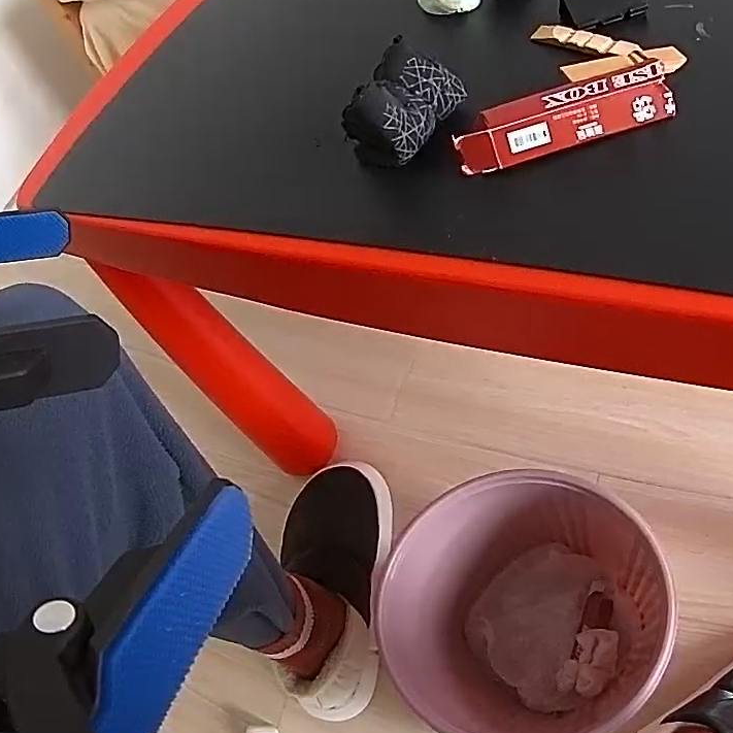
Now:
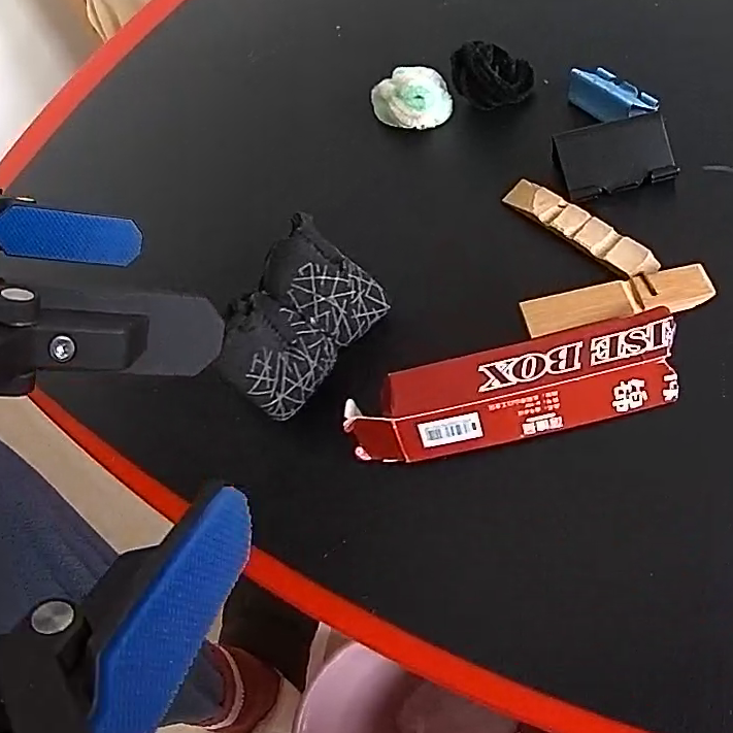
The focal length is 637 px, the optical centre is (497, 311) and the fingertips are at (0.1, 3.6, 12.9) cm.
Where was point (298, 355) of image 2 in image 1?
[413, 111]
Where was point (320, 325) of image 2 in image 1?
[424, 96]
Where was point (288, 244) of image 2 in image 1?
[396, 48]
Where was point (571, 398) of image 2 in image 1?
[606, 110]
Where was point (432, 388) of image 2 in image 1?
[512, 113]
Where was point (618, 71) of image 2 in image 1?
out of view
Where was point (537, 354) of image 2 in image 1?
[579, 87]
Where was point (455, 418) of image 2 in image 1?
[531, 127]
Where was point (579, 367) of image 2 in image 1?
[608, 90]
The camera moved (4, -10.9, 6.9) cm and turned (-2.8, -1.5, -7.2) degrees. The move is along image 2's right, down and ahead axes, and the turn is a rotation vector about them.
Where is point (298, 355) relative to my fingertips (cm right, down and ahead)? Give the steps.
Same point in image 1: (413, 111)
Lens distortion: small
With the camera's turn undone = (413, 111) rotated by (2.8, 1.5, 7.2) degrees = (457, 69)
Parallax in y = 69 − 355 = -286 px
Pixels from centre = 69 − 311 = -242 px
Depth = (focal length × move down − pixels from centre × move ahead) ÷ parallax = (637 × (-10.9) − (-242) × 6.9) ÷ (-286) = (-6943.3 − (-1669.8)) ÷ (-286) = -5273.5 ÷ (-286) = 18.4 cm
Right of the camera ≈ -6.0 cm
Down from the camera ≈ 1.3 cm
Offset = (right, down, depth) − fingertips = (-6.0, 1.3, 18.4) − (0.1, 3.6, 12.9) = (-6.1, -2.3, 5.5) cm
Would closing now pinch that exact spot? no
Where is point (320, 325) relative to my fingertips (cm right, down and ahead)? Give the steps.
Same point in image 1: (424, 96)
Lens distortion: small
With the camera's turn undone = (424, 96) rotated by (2.8, 1.5, 7.2) degrees = (470, 55)
Parallax in y = 55 − 325 = -270 px
Pixels from centre = 55 − 311 = -256 px
Depth = (focal length × move down − pixels from centre × move ahead) ÷ parallax = (637 × (-10.9) − (-256) × 6.9) ÷ (-270) = (-6943.3 − (-1766.4)) ÷ (-270) = -5176.9 ÷ (-270) = 19.2 cm
Right of the camera ≈ -5.5 cm
Down from the camera ≈ 0.4 cm
Offset = (right, down, depth) − fingertips = (-5.5, 0.4, 19.2) − (0.1, 3.6, 12.9) = (-5.6, -3.2, 6.3) cm
Would closing now pinch that exact spot? no
